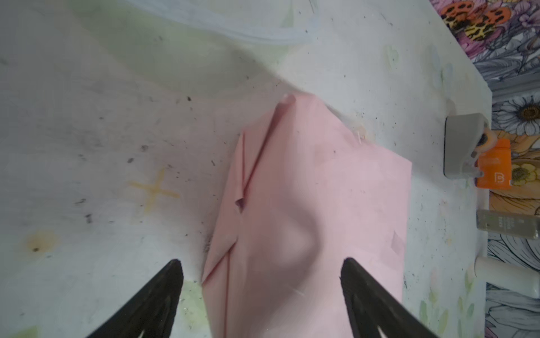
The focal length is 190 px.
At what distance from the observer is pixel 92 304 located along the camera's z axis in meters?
0.122

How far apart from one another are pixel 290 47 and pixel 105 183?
0.203 metres

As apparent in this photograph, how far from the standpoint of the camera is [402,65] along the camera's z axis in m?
0.319

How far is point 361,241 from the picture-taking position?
0.435ft

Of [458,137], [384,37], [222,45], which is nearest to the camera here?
[222,45]

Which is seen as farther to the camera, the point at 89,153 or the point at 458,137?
the point at 458,137

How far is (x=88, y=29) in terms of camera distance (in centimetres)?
12.5

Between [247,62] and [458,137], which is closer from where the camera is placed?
[247,62]

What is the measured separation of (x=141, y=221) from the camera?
5.35 inches

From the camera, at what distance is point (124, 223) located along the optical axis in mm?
131

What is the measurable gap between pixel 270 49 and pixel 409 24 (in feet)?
1.026

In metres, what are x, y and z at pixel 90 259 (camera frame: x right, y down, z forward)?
(-0.111, 0.058, 0.122)

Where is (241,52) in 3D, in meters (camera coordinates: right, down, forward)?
(-0.020, -0.095, 0.177)

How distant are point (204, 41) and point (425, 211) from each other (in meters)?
0.426

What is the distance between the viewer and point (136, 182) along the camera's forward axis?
5.32 inches

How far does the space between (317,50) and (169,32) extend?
16.0cm

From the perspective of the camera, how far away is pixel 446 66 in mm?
406

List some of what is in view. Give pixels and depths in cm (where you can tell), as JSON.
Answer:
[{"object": "paper", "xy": [306, 219]}, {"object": "grey tape dispenser", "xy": [461, 146], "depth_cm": 36.5}]
